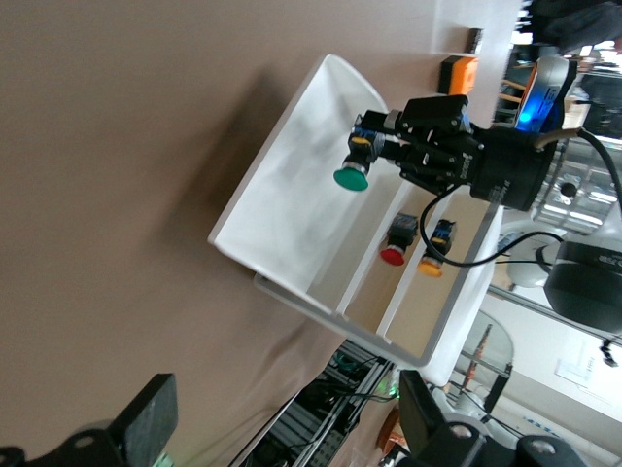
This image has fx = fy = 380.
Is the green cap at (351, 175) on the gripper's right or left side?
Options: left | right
right
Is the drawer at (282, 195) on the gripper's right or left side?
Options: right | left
left
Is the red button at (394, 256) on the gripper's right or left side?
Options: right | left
right
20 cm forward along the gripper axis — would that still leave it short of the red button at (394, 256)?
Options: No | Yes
Yes
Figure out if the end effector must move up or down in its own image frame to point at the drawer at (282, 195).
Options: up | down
up
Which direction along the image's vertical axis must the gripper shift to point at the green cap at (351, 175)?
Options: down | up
up
